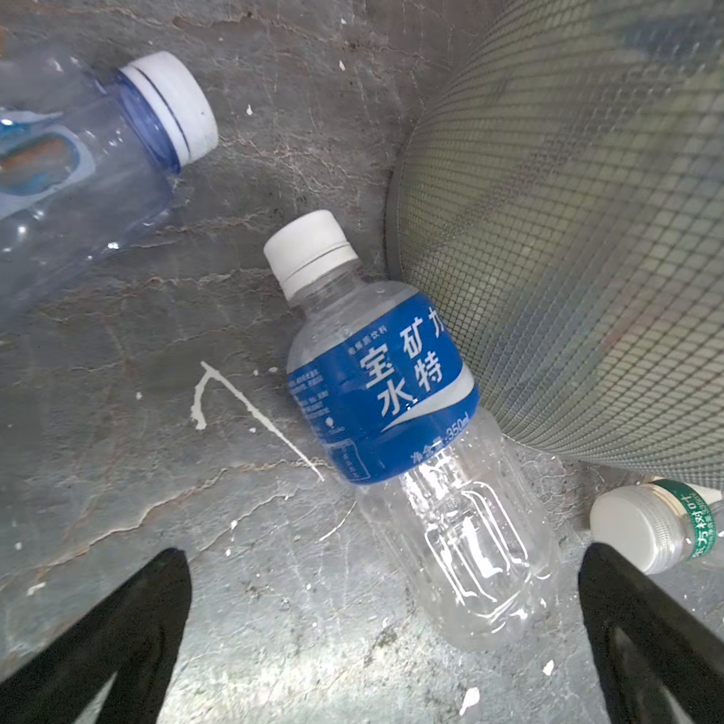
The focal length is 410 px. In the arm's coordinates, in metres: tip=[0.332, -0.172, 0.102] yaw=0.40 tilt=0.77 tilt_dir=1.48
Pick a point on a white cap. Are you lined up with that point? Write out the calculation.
White cap: pixel (160, 76)
Going straight down, the gripper lands at: (296, 511)
Error right in the image ≈ -0.061 m
Error up in the image ≈ 0.138 m
Image right, in the arm's axes = (cos(yaw), sin(yaw)) = (cos(0.40), sin(0.40)) = (0.921, 0.389)
Image up, in the arm's axes = (-sin(yaw), cos(yaw)) = (-0.389, 0.921)
Move = error right × image right + error up × image up = -0.061 × (0.921, 0.389) + 0.138 × (-0.389, 0.921) = (-0.110, 0.103) m
Goal = tip + move = (0.332, -0.172) + (-0.110, 0.103) = (0.222, -0.069) m
Distance to move = √((-0.110)² + 0.103²) = 0.151 m
Lined up (within 0.02 m)? 0.151 ≥ 0.02, so no
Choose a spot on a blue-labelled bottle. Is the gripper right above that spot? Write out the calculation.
Blue-labelled bottle: pixel (382, 383)
Going straight down, the gripper lands at: (296, 511)
Error right in the image ≈ 0.012 m
Error up in the image ≈ 0.046 m
Image right, in the arm's axes = (cos(yaw), sin(yaw)) = (cos(0.40), sin(0.40)) = (0.921, 0.389)
Image up, in the arm's axes = (-sin(yaw), cos(yaw)) = (-0.389, 0.921)
Move = error right × image right + error up × image up = 0.012 × (0.921, 0.389) + 0.046 × (-0.389, 0.921) = (-0.007, 0.047) m
Goal = tip + move = (0.332, -0.172) + (-0.007, 0.047) = (0.325, -0.125) m
Distance to move = √((-0.007)² + 0.047²) = 0.048 m
Lined up (within 0.02 m)? 0.048 ≥ 0.02, so no
